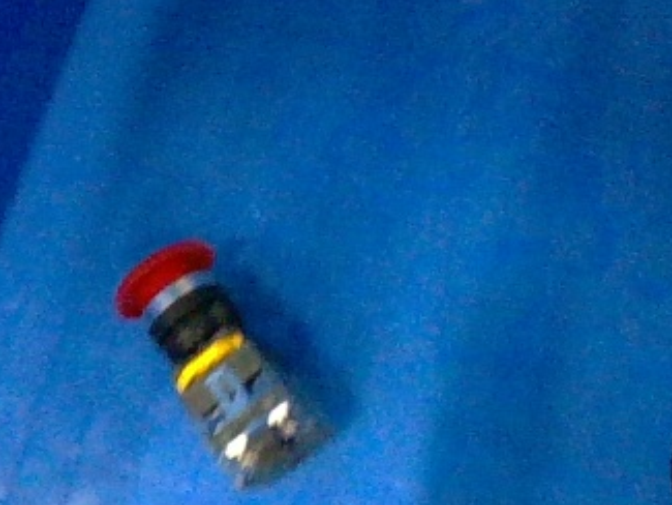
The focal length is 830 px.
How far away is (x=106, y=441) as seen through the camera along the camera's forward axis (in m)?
0.28

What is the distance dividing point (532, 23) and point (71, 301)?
0.20 metres

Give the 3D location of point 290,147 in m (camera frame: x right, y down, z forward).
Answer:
(-0.018, -0.039, 0.311)

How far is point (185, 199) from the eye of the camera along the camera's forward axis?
30.9cm

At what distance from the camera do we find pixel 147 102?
326 mm

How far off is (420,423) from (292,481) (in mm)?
46

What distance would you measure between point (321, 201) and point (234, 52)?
0.08m

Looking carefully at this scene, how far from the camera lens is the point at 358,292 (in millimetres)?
287

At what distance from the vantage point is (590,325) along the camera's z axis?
27.6cm

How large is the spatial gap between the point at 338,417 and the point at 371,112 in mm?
114

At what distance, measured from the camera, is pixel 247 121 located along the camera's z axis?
1.040 ft

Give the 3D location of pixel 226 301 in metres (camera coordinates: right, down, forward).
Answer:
(-0.035, 0.015, 0.259)

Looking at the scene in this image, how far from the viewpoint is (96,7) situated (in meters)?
0.34

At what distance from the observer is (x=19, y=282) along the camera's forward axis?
0.30 metres

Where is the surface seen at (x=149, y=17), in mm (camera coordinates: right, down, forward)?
(-78, -98, 338)

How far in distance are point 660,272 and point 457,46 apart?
0.11m

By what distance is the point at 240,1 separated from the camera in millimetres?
336

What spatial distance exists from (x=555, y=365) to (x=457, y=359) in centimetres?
3.1
